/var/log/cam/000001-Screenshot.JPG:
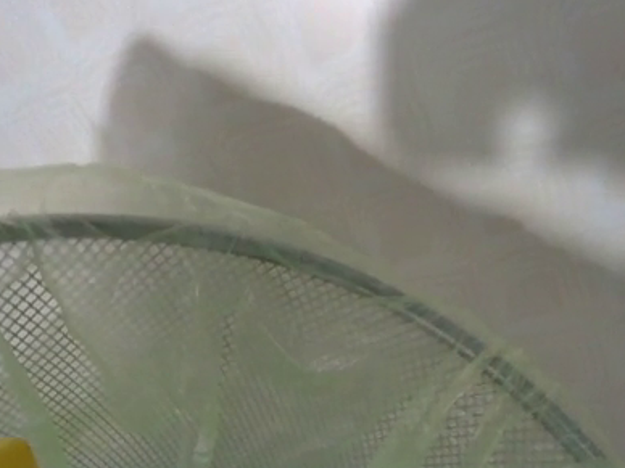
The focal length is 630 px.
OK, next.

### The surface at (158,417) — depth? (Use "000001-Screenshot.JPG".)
23.2 centimeters.

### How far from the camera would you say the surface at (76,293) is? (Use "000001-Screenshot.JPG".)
19.3 centimeters.

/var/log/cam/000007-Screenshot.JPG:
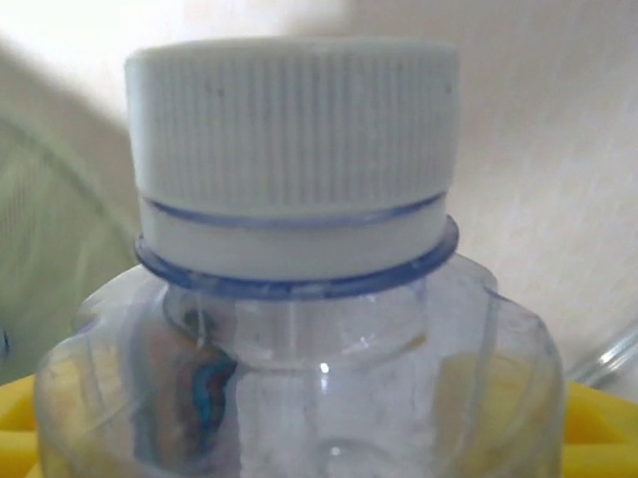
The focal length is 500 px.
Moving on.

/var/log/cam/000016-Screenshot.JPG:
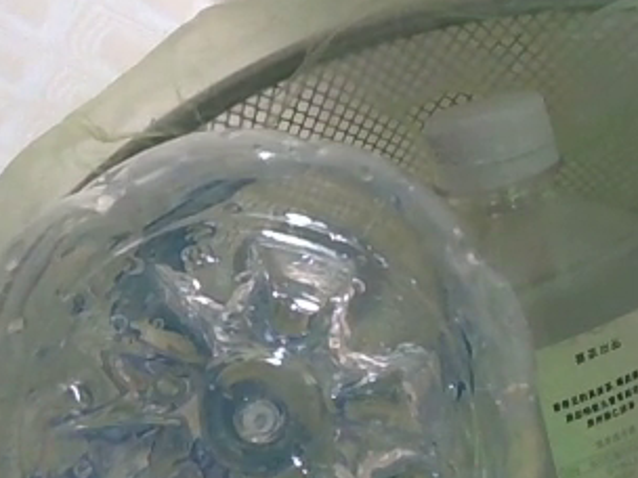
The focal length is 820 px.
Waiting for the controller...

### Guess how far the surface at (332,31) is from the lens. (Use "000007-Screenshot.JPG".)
37.9 centimeters.

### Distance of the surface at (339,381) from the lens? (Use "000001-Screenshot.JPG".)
21.9 centimeters.

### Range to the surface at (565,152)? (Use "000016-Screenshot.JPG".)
21.9 centimeters.

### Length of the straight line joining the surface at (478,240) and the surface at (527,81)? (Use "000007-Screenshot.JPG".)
18.0 centimeters.

